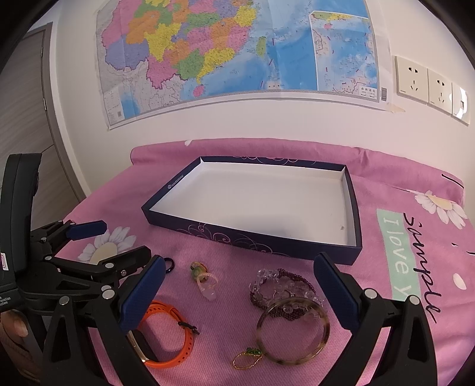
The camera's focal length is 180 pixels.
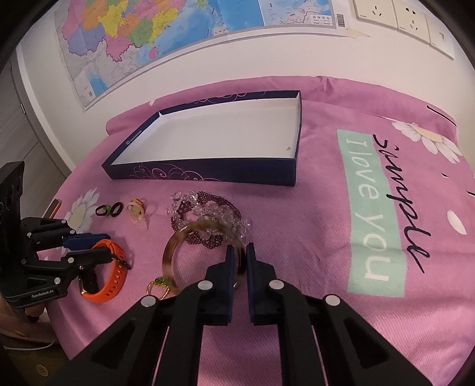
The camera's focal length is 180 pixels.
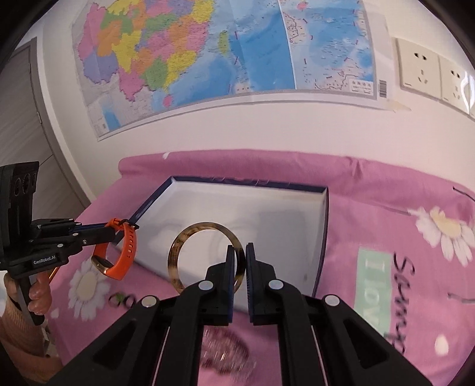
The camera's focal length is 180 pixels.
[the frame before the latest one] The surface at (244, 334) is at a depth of 0.09 m.
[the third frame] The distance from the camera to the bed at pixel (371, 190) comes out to 0.25 m.
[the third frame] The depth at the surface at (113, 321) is 0.17 m.
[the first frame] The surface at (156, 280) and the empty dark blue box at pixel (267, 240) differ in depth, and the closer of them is the surface at (156, 280).
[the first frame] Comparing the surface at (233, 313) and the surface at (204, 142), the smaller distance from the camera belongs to the surface at (233, 313).
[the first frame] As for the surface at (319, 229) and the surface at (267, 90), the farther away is the surface at (267, 90).
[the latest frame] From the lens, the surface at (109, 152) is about 0.60 m away.
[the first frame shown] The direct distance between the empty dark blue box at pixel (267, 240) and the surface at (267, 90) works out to 0.32 m.
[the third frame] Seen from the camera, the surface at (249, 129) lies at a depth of 0.32 m.
